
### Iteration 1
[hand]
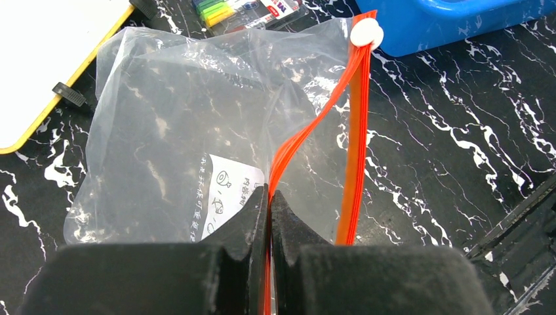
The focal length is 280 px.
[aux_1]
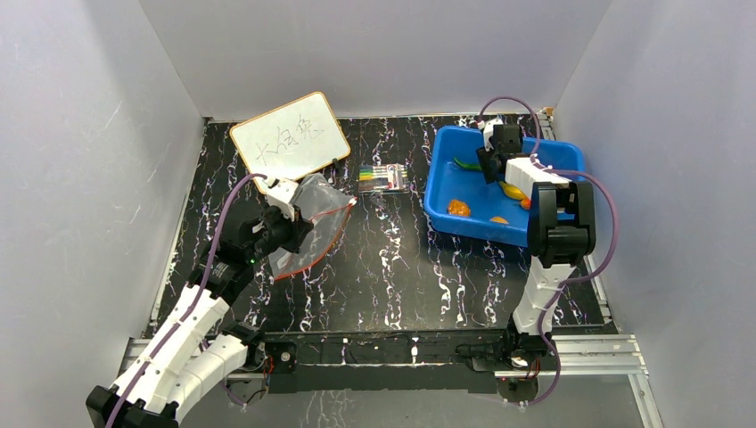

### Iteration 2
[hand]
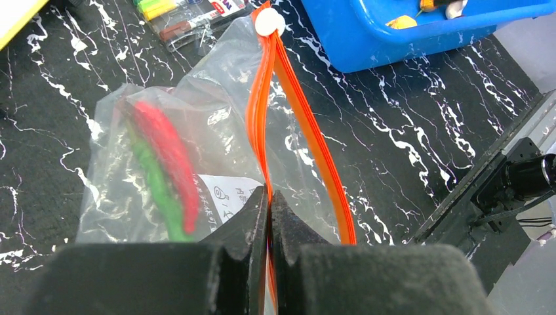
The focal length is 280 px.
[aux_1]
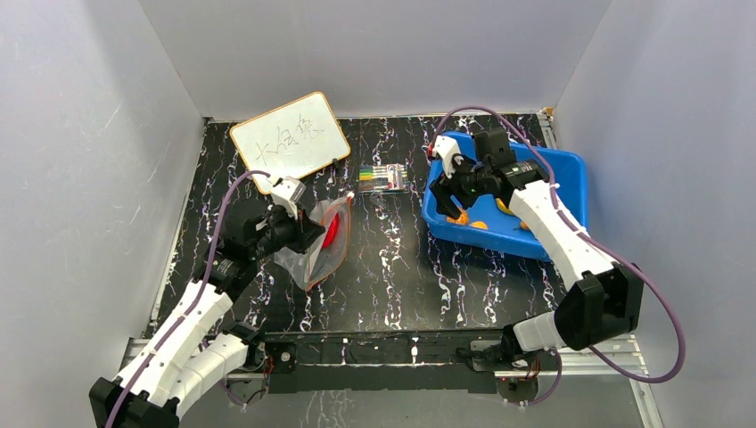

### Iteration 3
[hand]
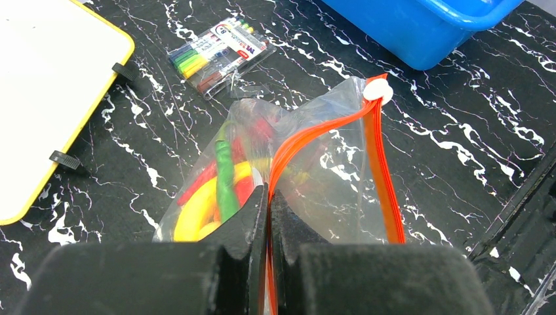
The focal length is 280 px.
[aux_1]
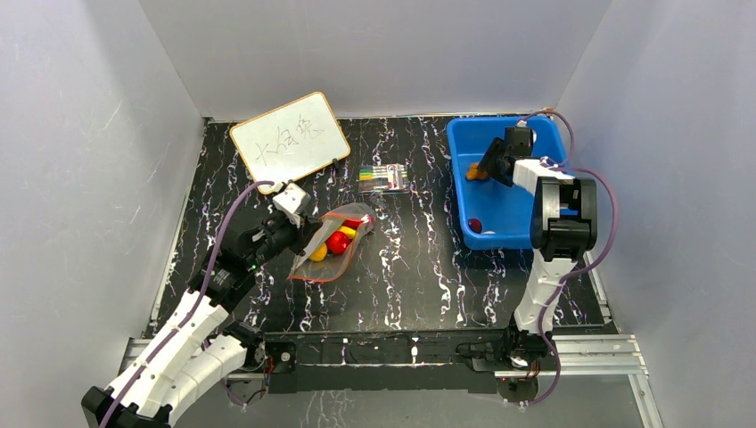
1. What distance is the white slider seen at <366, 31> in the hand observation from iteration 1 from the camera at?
around 0.150 m
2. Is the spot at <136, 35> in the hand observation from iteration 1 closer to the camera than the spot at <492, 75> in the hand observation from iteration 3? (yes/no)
yes
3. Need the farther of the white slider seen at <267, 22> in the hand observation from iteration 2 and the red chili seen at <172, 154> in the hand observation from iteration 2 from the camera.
the red chili
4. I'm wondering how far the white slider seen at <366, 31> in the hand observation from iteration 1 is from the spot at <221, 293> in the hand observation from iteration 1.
around 0.151 m
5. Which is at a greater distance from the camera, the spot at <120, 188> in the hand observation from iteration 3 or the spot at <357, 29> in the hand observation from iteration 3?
the spot at <357, 29> in the hand observation from iteration 3
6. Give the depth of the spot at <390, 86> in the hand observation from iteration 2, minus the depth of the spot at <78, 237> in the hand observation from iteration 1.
0.151 m
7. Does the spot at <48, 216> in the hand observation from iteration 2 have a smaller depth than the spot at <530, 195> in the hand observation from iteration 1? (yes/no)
yes
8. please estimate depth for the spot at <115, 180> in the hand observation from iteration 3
around 0.367 m
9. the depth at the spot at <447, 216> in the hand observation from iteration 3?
around 0.363 m
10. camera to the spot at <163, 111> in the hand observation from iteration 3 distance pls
around 0.411 m
